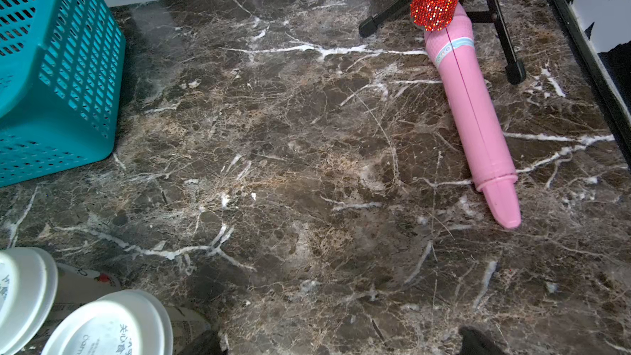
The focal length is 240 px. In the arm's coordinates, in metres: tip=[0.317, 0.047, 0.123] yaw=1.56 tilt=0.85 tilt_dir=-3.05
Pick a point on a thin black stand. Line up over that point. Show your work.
Thin black stand: at (517, 71)
Where the gripper would land: (354, 322)
Offset right in the picture ≈ 0.176 m
Offset up in the picture ≈ 0.224 m
Picture right, in the arm's axes = (cos(yaw), sin(yaw)) = (cos(1.56), sin(1.56)) = (0.011, 1.000)
Picture up, in the arm's axes = (-sin(yaw), cos(yaw)) = (-1.000, 0.011)
Move = offset right · picture right + offset up · picture up = 0.176 · (0.011, 1.000) + 0.224 · (-1.000, 0.011) = (-0.222, 0.178) m
Target = tip + move = (0.317, 0.047) + (-0.222, 0.178) = (0.095, 0.225) m
Distance to move = √((-0.222)² + 0.178²) = 0.285 m
Lined up to begin with (within 0.02 m)? 0.285 ≥ 0.02, so no
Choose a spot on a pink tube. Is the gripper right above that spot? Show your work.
Pink tube: at (451, 49)
Where the gripper would land: (354, 322)
Offset right in the picture ≈ 0.104 m
Offset up in the picture ≈ 0.235 m
Picture right, in the arm's axes = (cos(yaw), sin(yaw)) = (cos(1.56), sin(1.56)) = (0.011, 1.000)
Picture up, in the arm's axes = (-sin(yaw), cos(yaw)) = (-1.000, 0.011)
Move = offset right · picture right + offset up · picture up = 0.104 · (0.011, 1.000) + 0.235 · (-1.000, 0.011) = (-0.234, 0.107) m
Target = tip + move = (0.317, 0.047) + (-0.234, 0.107) = (0.083, 0.154) m
Distance to move = √((-0.234)² + 0.107²) = 0.257 m
Lined up (within 0.02 m)? 0.257 ≥ 0.02, so no
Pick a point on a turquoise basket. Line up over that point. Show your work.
Turquoise basket: at (62, 42)
Where the gripper would land: (354, 322)
Offset right in the picture ≈ -0.273 m
Offset up in the picture ≈ 0.231 m
Picture right, in the arm's axes = (cos(yaw), sin(yaw)) = (cos(1.56), sin(1.56)) = (0.011, 1.000)
Picture up, in the arm's axes = (-sin(yaw), cos(yaw)) = (-1.000, 0.011)
Move = offset right · picture right + offset up · picture up = -0.273 · (0.011, 1.000) + 0.231 · (-1.000, 0.011) = (-0.234, -0.270) m
Target = tip + move = (0.317, 0.047) + (-0.234, -0.270) = (0.083, -0.223) m
Distance to move = √((-0.234)² + (-0.270)²) = 0.357 m
Lined up to begin with (within 0.02 m)? 0.357 ≥ 0.02, so no
